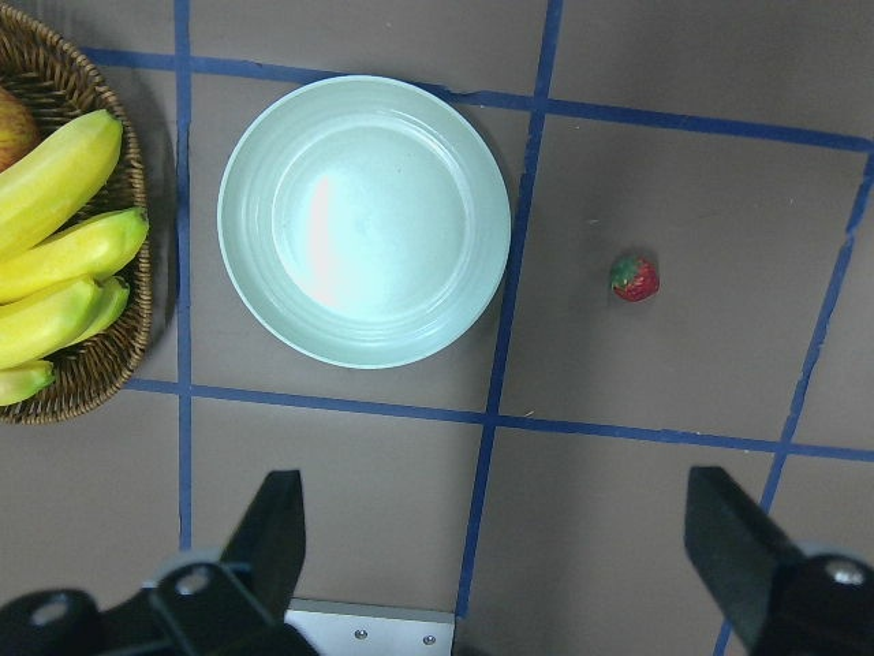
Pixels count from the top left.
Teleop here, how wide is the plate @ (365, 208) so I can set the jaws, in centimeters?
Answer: Probably around 19.5 cm.
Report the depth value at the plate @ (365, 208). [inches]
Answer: 17.5 in, roughly.
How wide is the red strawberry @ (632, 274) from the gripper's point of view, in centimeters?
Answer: About 3.2 cm, judging by the image.
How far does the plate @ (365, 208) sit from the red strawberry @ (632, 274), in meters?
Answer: approx 0.191 m
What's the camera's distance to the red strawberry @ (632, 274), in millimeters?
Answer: Maybe 441 mm.
